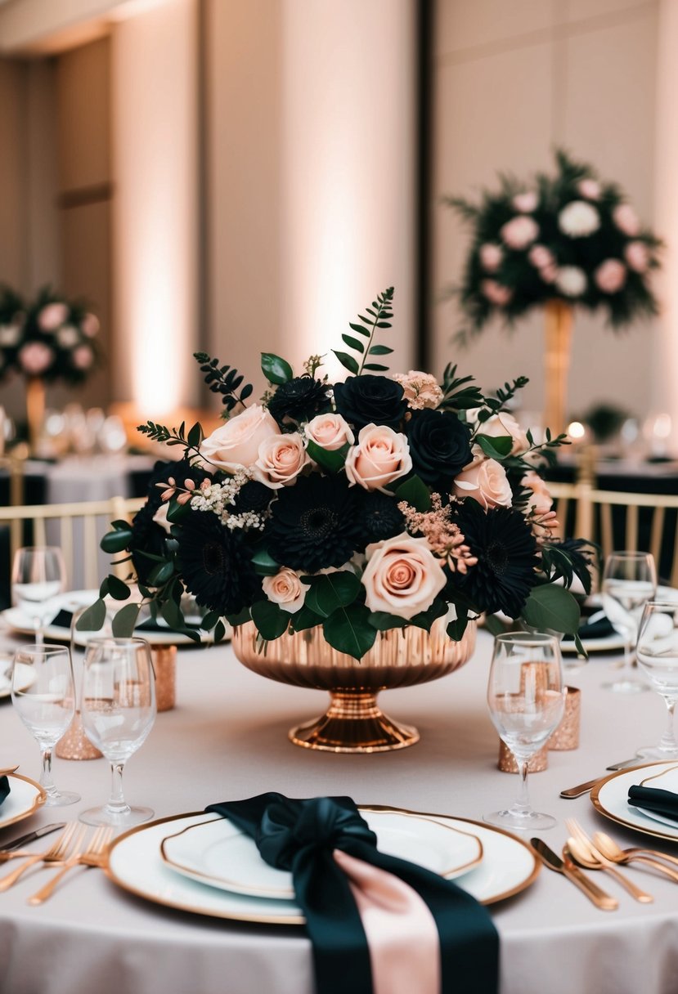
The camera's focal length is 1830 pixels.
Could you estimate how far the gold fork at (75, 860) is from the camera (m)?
~1.49 m

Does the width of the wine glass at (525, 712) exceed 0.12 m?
no

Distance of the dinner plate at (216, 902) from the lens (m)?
~1.39 m

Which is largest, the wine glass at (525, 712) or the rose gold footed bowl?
the rose gold footed bowl

